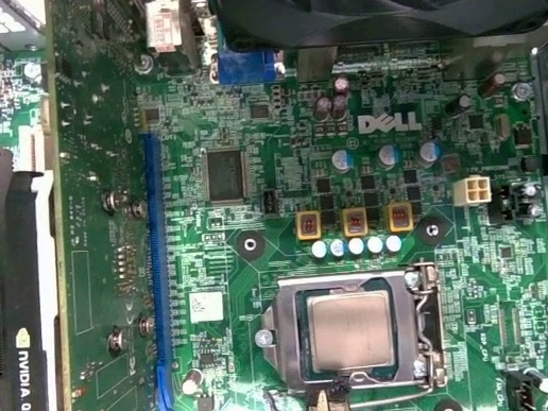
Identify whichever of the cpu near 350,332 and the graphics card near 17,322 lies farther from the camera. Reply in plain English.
The cpu is more distant.

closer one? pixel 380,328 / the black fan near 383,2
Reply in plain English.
That would be the black fan near 383,2.

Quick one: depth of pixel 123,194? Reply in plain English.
It's about 14.0 cm away.

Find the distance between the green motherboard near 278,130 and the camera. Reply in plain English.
17.7 cm.

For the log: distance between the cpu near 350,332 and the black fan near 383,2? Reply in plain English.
I'd say 11.5 cm.

